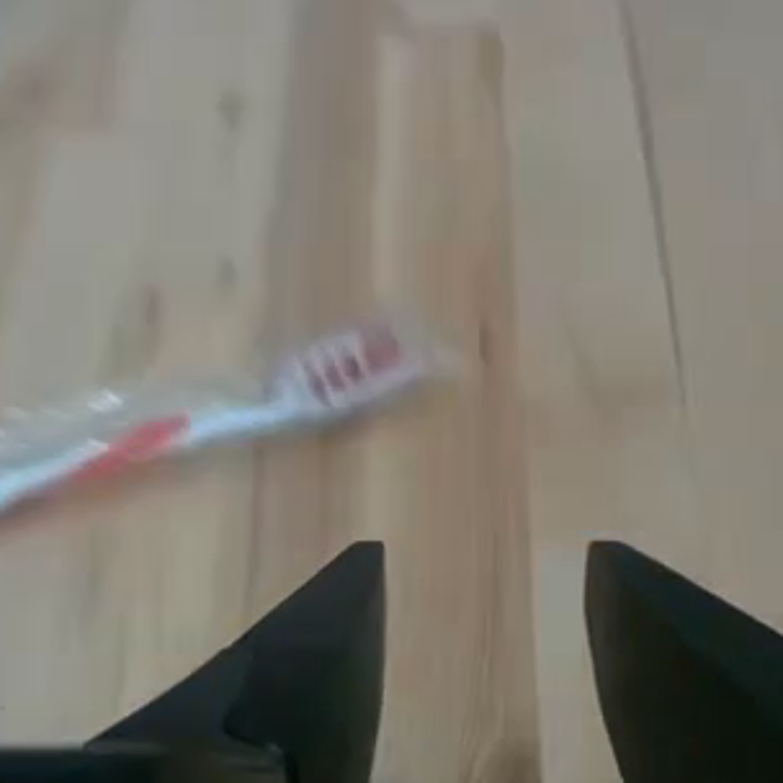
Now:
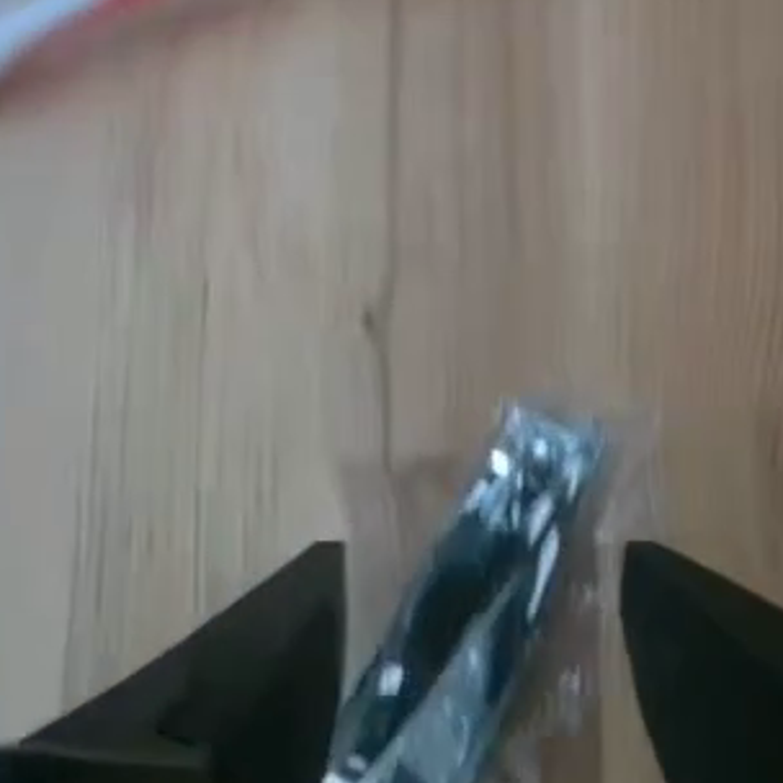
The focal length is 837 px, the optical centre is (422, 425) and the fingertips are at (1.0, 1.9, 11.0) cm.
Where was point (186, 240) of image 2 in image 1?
[112, 630]
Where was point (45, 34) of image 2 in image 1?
[37, 486]
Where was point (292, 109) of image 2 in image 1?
[188, 546]
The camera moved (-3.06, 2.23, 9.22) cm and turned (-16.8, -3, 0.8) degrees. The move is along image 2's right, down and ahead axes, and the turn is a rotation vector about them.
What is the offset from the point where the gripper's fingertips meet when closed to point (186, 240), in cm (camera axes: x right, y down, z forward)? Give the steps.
Same point in image 1: (112, 630)
Lens distortion: small
Corrected for the turn = (112, 630) rotated by (16.8, 3, -0.8) degrees = (170, 383)
Parallax in y = 383 - 240 = 143 px
Pixels from centre = 383 - 425 = -42 px
Depth = (focal length * move down - pixels from centre * move ahead) / parallax = (837 * 2.23 - (-42) * 9.22) / 143 = (1866.51 - (-387.24)) / 143 = 2253.75 / 143 = 15.8 cm
Right of the camera = (x - centre x) * depth / focal length = (186 - 422) * 15.8 / 837 = -4.5 cm
Down from the camera = (y - centre y) * depth / focal length = (240 - 425) * 15.8 / 837 = -3.5 cm
Offset = (right, down, depth) - fingertips = (-4.5, -3.5, 15.8) - (1.0, 1.9, 11.0) = (-5.5, -5.4, 4.8) cm
Between the fingers? no
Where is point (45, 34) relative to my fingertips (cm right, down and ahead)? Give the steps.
Same point in image 1: (37, 486)
Lens distortion: small
Corrected for the turn = (37, 486) rotated by (16.8, 3, -0.8) degrees = (81, 244)
Parallax in y = 244 - 34 = 210 px
Pixels from centre = 244 - 425 = -181 px
Depth = (focal length * move down - pixels from centre * move ahead) / parallax = (837 * 2.23 - (-181) * 9.22) / 210 = (1866.51 - (-1668.82)) / 210 = 3535.33 / 210 = 16.8 cm
Right of the camera = (x - centre x) * depth / focal length = (45 - 422) * 16.8 / 837 = -7.6 cm
Down from the camera = (y - centre y) * depth / focal length = (34 - 425) * 16.8 / 837 = -7.8 cm
Offset = (right, down, depth) - fingertips = (-7.6, -7.8, 16.8) - (1.0, 1.9, 11.0) = (-8.6, -9.7, 5.8) cm
Between the fingers? no
